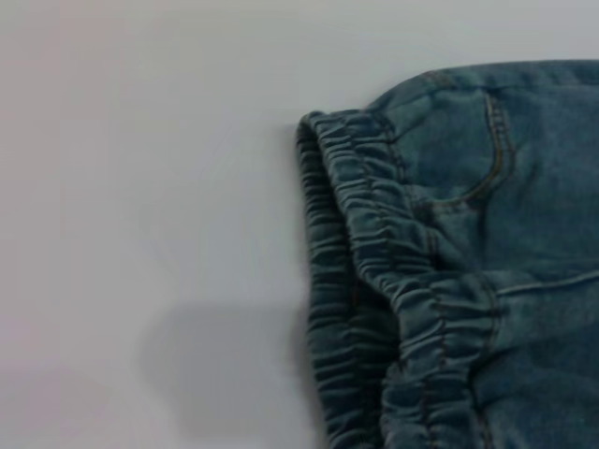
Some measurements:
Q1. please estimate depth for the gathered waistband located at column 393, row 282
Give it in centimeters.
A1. roughly 25 cm

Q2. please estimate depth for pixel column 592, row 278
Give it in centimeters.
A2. roughly 28 cm

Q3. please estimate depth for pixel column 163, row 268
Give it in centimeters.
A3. roughly 26 cm

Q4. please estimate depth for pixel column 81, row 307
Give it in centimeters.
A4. roughly 25 cm

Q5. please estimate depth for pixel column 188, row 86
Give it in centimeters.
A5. roughly 32 cm

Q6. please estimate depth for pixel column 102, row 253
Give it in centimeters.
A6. roughly 26 cm

